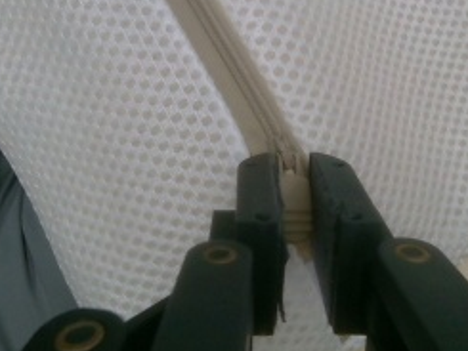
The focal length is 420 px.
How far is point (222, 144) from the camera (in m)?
0.095
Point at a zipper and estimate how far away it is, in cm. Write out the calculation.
Pixel: (201, 16)
Edge pixels: (220, 93), (259, 72)
Size in pixels = √((259 − 220)² + (93 − 72)²) = 44 px
Real size ≈ 1.1 cm
Distance from the camera = focal length × real size ÷ size in pixels = 420 × 1.1 ÷ 44 = 10.5 cm
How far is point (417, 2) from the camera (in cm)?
14.3
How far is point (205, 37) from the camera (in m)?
0.097
